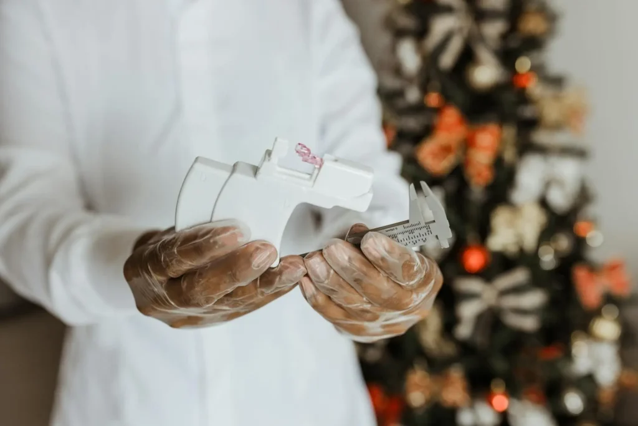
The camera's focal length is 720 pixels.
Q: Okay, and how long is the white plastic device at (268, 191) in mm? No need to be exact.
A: 165
